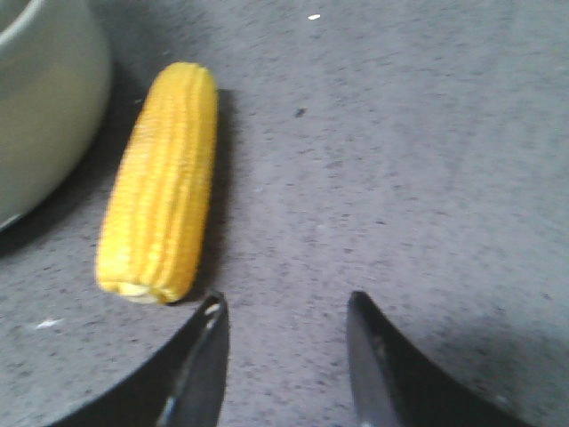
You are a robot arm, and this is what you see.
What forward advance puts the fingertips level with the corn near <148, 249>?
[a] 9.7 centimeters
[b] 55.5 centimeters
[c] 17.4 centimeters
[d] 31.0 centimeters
a
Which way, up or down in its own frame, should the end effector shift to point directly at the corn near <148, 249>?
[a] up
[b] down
b
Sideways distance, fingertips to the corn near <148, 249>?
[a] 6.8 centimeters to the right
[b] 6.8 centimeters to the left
b
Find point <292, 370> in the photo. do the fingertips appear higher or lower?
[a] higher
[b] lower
a
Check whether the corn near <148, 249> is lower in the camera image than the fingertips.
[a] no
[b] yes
a
